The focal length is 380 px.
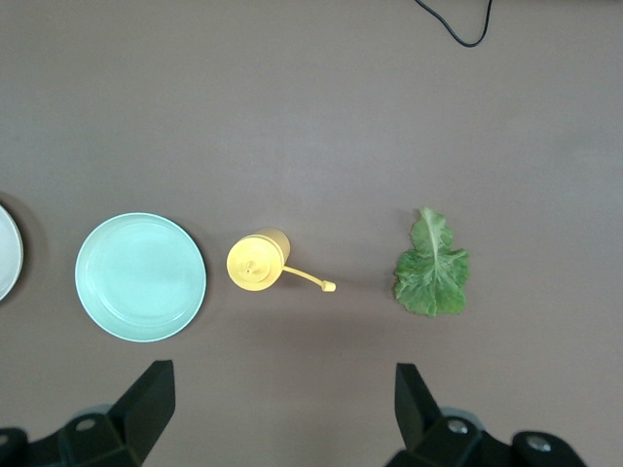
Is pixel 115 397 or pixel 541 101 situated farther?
pixel 115 397

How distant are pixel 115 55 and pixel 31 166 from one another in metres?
0.215

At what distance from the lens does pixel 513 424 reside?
61.2cm

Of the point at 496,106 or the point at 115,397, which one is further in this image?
the point at 115,397

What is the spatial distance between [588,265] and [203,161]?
624 millimetres

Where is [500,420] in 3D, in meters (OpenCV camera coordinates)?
(0.306, 0.304, 0.611)

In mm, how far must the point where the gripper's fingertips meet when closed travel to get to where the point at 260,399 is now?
496

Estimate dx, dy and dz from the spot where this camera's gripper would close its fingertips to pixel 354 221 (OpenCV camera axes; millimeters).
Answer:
(74, -81, 421)

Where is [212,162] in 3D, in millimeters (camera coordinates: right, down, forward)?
(-155, -111, 578)

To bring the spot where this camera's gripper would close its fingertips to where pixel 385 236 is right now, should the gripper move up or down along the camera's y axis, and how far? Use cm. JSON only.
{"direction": "up", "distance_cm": 5.7}

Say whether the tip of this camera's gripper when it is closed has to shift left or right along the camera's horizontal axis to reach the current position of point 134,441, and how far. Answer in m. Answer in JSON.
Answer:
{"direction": "left", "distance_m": 0.045}

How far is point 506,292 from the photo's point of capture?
1.950ft

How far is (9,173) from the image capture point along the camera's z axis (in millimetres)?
579

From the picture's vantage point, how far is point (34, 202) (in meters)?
0.583

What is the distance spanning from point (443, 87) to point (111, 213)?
0.547 metres

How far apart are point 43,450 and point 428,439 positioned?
0.105 meters

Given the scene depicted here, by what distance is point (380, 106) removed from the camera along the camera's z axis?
22.49 inches

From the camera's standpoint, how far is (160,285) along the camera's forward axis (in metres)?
0.586

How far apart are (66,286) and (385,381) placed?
533 mm

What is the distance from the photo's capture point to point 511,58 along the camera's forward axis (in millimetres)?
566

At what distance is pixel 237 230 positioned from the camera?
58.6cm

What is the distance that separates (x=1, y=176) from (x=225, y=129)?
0.357 m

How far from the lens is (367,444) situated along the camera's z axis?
24.19 inches

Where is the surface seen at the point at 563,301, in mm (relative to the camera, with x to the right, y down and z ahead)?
(397, 105, 595)
